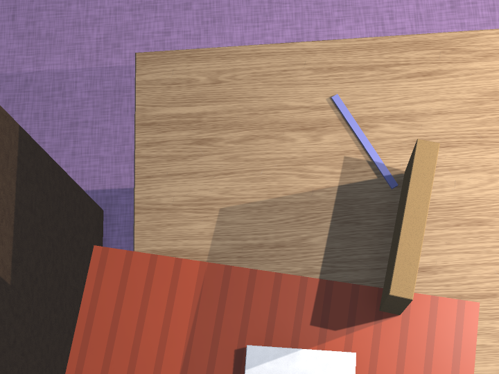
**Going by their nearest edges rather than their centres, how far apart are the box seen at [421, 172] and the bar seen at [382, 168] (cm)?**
0.6 centimetres

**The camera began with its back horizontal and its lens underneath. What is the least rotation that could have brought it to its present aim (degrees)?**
17 deg

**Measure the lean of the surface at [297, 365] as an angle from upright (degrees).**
90 deg

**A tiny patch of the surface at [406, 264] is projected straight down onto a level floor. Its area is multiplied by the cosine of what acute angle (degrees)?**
0 deg

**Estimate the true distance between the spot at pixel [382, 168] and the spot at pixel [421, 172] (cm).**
14.8 centimetres

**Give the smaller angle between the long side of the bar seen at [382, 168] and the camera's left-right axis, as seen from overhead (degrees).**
60 deg

